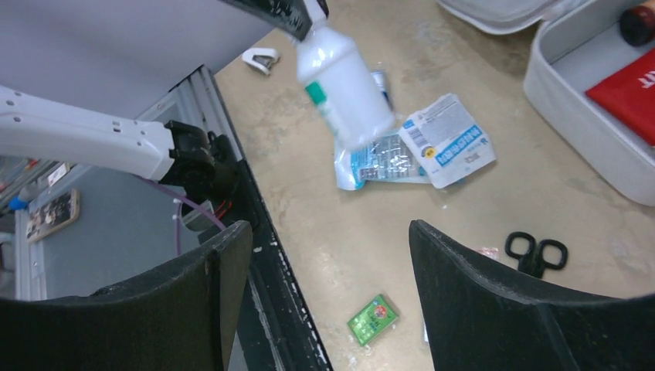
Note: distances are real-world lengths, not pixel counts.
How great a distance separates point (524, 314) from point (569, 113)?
390 millimetres

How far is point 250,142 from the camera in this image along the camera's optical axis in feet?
1.959

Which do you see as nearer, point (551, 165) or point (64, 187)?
point (551, 165)

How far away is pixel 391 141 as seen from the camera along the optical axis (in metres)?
0.476

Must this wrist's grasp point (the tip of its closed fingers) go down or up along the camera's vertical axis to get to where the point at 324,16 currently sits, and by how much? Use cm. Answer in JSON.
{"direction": "up", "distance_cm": 12.4}

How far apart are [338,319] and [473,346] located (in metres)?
0.390

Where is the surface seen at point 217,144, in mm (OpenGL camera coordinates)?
(-212, 85, -610)

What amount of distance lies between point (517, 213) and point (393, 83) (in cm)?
26.1

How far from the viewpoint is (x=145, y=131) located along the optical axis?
0.412 m

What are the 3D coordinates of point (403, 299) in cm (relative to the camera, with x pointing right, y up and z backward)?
(8.8, -13.7, -42.3)

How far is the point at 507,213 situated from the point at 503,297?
0.384 meters

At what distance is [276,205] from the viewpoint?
538 mm

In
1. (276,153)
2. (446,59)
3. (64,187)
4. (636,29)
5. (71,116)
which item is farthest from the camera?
(64,187)

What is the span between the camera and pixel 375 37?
22.04 inches

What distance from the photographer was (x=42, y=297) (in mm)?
671

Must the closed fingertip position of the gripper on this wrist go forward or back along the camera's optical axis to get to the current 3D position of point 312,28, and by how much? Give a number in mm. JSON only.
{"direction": "forward", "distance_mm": 55}

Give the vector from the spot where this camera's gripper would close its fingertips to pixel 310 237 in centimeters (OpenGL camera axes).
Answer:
(-3.2, -5.4, -34.8)

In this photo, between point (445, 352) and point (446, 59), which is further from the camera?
point (446, 59)

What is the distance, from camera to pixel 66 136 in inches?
13.67

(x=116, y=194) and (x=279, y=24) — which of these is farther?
(x=116, y=194)

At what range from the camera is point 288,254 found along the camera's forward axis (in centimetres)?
50.4

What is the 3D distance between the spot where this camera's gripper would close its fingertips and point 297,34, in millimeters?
125

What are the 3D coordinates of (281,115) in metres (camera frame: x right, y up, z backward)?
(-0.091, 0.132, -0.587)

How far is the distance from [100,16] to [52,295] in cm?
53.9

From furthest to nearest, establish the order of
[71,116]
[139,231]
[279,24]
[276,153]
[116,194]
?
[116,194] > [139,231] > [276,153] > [71,116] > [279,24]

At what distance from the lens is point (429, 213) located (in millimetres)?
443

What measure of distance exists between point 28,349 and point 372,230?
0.432 metres
